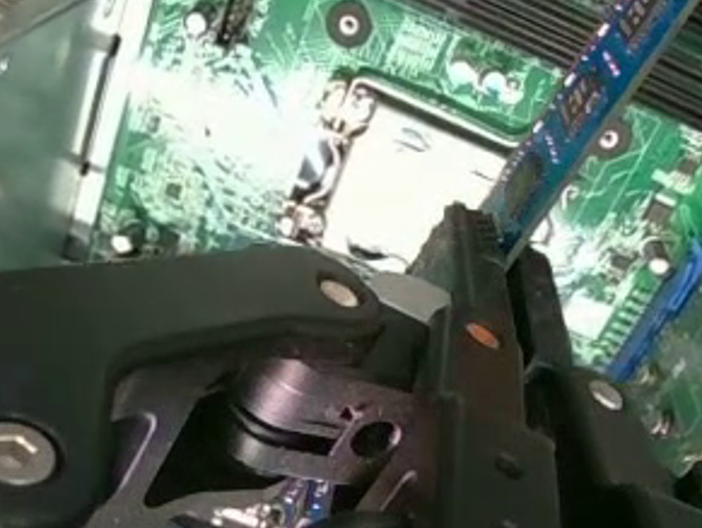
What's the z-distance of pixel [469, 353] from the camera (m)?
About 0.122 m from the camera.

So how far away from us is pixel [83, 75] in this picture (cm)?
Approximately 26.0 cm.

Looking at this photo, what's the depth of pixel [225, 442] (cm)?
About 11.3 cm.

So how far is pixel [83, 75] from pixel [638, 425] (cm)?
Just about 18.7 cm.

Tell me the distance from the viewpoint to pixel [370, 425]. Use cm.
11.9 cm from the camera.

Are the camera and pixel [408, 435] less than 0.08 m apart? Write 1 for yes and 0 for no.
0

